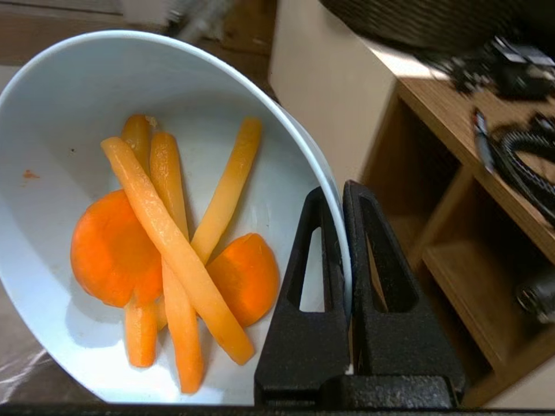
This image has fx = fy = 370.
Prompt: Could you estimate how far the spot at column 142, row 74 is from the camera? Answer in a sentence.
Response: Seen from the camera, the spot at column 142, row 74 lies at a depth of 12.9 cm.

Prompt: Please determine how far apart the spot at column 121, row 205 and the spot at column 86, row 253 are. Answer in a sentence.
Response: The Euclidean distance from the spot at column 121, row 205 to the spot at column 86, row 253 measures 2.0 cm.

Prompt: Camera-to-spot at column 95, row 120 range? Answer in a sentence.
Response: The photo places the spot at column 95, row 120 at a depth of 14.4 cm.

Prompt: Is distance camera to the spot at column 407, row 44 smaller than 88 cm? Yes or no?
Response: yes

Prompt: So which is further, the spot at column 86, row 253 or the spot at column 208, row 179? Answer in a sentence.
Response: Between the spot at column 86, row 253 and the spot at column 208, row 179, the object deeper in the scene is the spot at column 208, row 179.

Prompt: Does the camera see the spot at column 121, row 205 at a greater distance than the spot at column 540, row 130? Yes or no?
Response: no

Prompt: How far are the spot at column 407, row 44 and the spot at column 142, row 74 from each other? Answer in a sentence.
Response: The distance from the spot at column 407, row 44 to the spot at column 142, row 74 is 53.5 cm.

